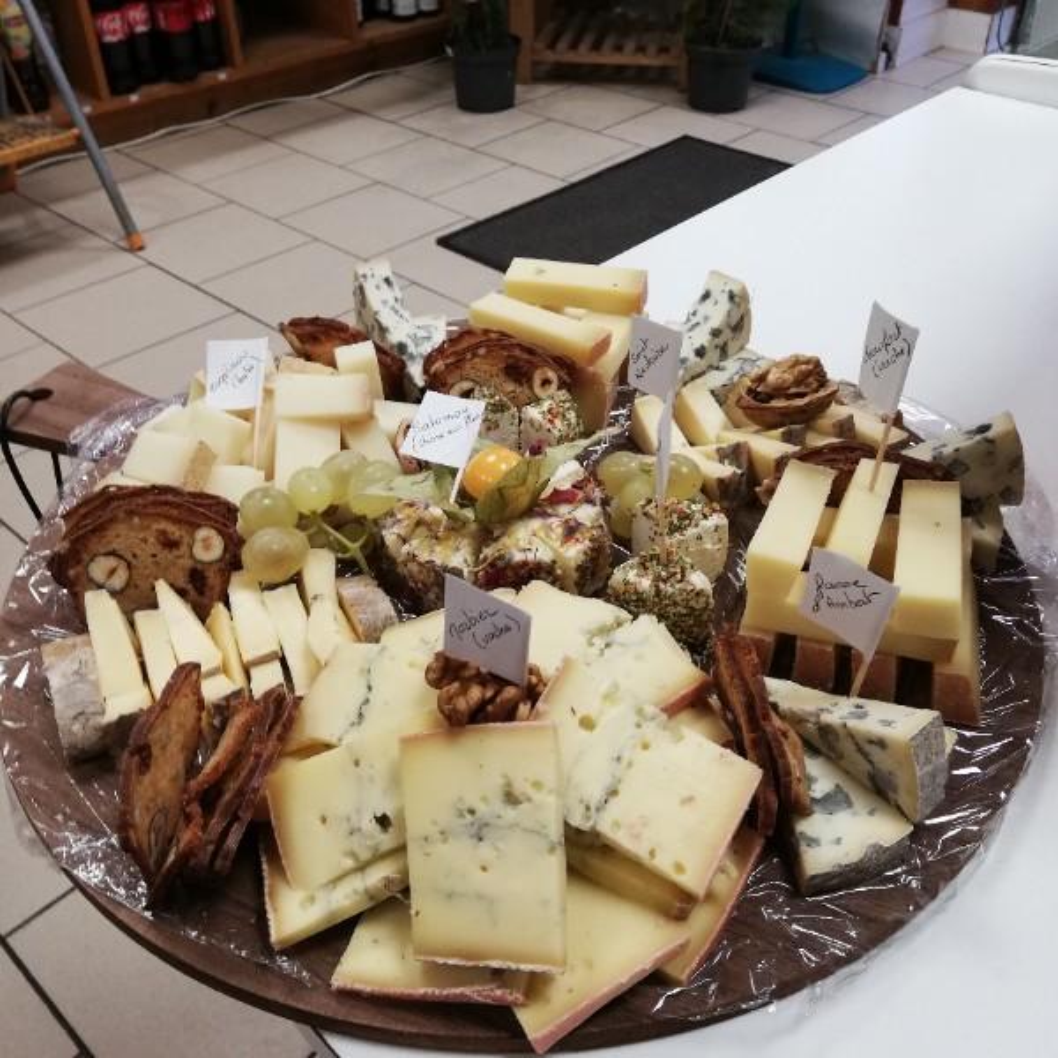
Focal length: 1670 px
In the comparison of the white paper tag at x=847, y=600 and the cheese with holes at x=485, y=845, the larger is the cheese with holes.
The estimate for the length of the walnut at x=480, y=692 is 0.04 metres.
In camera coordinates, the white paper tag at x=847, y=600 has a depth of 0.65 metres.
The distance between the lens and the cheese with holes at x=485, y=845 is 0.61 metres.
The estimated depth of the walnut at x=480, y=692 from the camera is 0.63 metres.
